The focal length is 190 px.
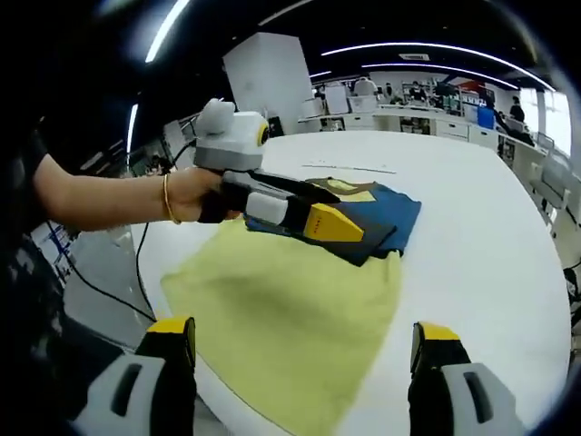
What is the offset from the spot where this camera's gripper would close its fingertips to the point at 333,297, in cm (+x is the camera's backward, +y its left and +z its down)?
(-8.3, -2.7, 1.8)

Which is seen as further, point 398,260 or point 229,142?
point 398,260

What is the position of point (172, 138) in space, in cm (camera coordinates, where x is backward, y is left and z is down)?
(-467.4, 414.8, -311.6)

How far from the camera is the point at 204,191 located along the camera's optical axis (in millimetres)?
174

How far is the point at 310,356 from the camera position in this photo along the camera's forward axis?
162mm

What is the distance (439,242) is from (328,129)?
10.564ft

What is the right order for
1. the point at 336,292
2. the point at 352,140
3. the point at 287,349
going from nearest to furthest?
the point at 287,349, the point at 336,292, the point at 352,140

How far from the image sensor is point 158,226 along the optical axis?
549mm

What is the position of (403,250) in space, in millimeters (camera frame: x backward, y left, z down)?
(-223, -134, 21)

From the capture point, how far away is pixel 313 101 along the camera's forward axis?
2229mm

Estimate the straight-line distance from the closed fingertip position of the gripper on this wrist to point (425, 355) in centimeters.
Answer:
8.2

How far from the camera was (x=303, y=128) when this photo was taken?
278.3 cm

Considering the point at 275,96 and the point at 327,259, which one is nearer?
the point at 327,259

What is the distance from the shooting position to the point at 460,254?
7.90 inches

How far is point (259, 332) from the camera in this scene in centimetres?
19.4

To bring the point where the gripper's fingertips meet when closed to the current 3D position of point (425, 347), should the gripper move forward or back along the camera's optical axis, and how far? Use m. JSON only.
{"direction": "back", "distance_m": 0.062}

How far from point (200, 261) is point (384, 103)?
5.950 metres

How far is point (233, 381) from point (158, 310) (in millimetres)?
204

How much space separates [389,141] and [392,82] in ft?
19.221

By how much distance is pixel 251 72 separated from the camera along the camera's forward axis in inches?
88.51

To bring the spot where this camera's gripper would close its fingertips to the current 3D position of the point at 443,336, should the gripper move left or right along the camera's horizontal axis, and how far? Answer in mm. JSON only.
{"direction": "right", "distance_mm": 63}

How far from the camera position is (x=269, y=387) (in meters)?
0.141

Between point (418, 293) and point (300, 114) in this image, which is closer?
point (418, 293)

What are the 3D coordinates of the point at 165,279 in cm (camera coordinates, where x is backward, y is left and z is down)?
(-30.6, 26.7, 9.0)

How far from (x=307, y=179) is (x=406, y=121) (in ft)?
16.075

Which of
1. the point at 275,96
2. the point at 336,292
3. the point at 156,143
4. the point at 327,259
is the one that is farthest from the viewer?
the point at 156,143

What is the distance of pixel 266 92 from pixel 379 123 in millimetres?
1815
